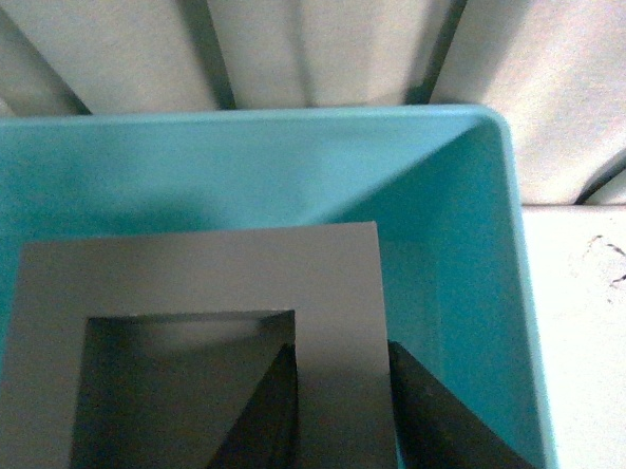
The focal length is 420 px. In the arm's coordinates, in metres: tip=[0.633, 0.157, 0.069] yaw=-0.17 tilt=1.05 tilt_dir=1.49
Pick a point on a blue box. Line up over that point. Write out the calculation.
Blue box: pixel (425, 172)
Spot straight below the gripper: (321, 351)
Gap right in the picture: about 0.045 m
Gap up in the picture: about 0.095 m
Picture right, in the arm's axes = (cos(yaw), sin(yaw)) = (cos(-0.17), sin(-0.17)) = (0.986, -0.169)
Picture up, in the arm's axes = (-sin(yaw), cos(yaw)) = (0.169, 0.986)
Move = gap right * picture right + gap up * picture up = 0.045 * (0.986, -0.169) + 0.095 * (0.169, 0.986) = (0.060, 0.086) m
Goal = tip + move = (0.633, 0.157) + (0.060, 0.086) = (0.693, 0.243) m
Length of the move = sqrt(0.060^2 + 0.086^2) = 0.105 m
Lined up already (within 0.02 m)? 0.105 >= 0.02, so no
